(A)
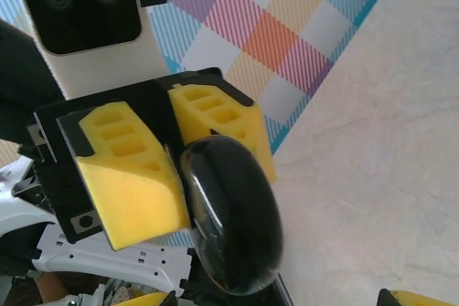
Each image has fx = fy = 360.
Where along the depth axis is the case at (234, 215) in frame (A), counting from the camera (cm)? 8.9
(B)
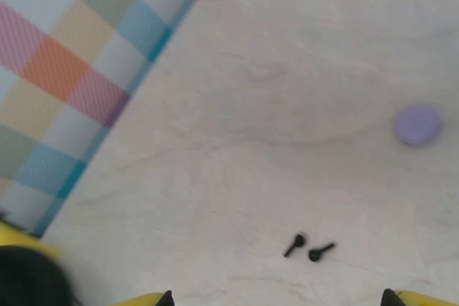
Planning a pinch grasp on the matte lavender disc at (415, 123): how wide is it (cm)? 5.2
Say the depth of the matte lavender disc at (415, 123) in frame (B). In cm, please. 41.2
